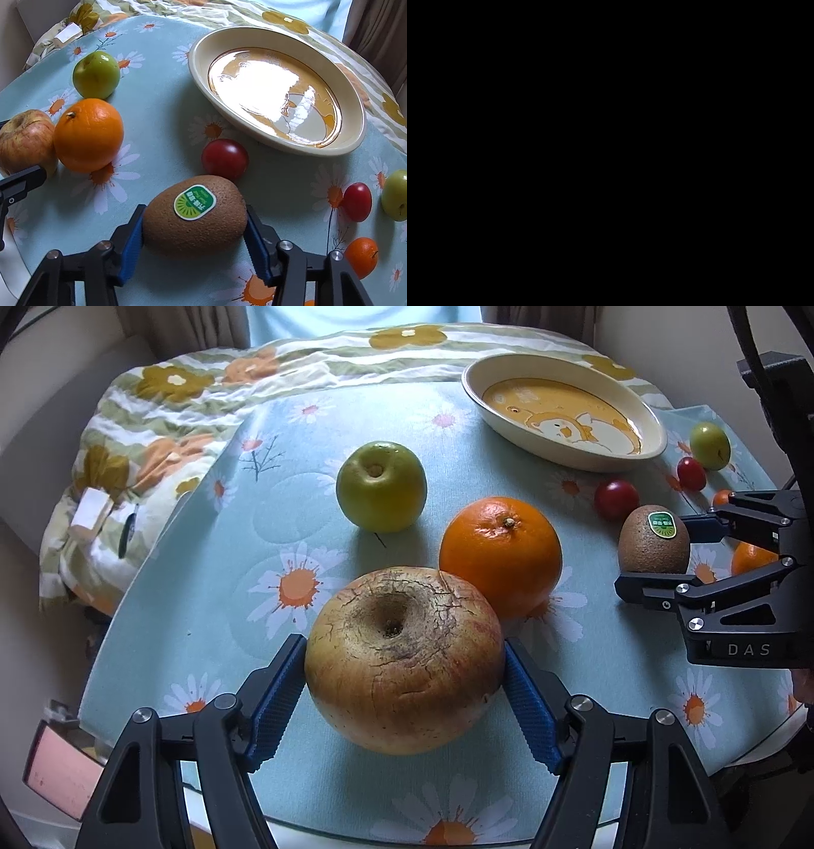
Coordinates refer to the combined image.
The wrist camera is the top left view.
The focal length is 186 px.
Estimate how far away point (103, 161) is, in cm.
12.6
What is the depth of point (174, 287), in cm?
10.5
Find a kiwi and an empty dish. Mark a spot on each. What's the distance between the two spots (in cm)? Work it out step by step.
Kiwi: at (195, 216), depth ≈ 9.1 cm
Empty dish: at (275, 90), depth ≈ 17.5 cm
Difference across the image ≈ 13.7 cm
Depth difference = 17.5 - 9.1 = 8.4 cm
Total distance = √(difference across the image² + depth difference²) = √(13.7² + 8.4²) = 16.1 cm
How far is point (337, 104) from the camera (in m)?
0.167
